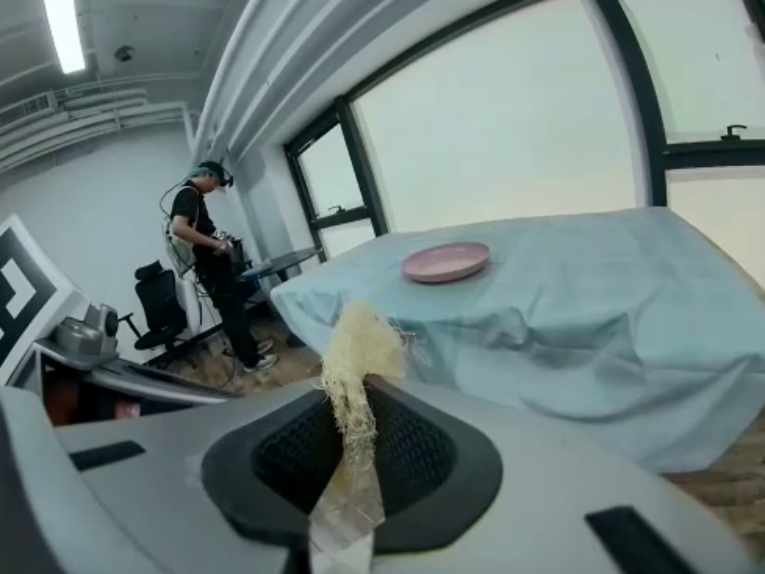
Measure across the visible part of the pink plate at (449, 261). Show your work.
Physical size ≈ 24.8 cm
Edges: (402, 271), (488, 254)
Size in the image = sqrt((488 - 402)^2 + (271 - 254)^2) = 88 px
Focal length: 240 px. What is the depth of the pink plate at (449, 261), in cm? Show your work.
Depth = focal length * physical size / size in the image = 240 * 24.8 / 88 = 67.6 cm
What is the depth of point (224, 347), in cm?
214.6
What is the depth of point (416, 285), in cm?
58.8
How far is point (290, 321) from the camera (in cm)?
93.3
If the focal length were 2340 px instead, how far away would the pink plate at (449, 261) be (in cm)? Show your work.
Depth = focal length * physical size / size in the image = 2340 * 24.8 / 88 = 659.5 cm
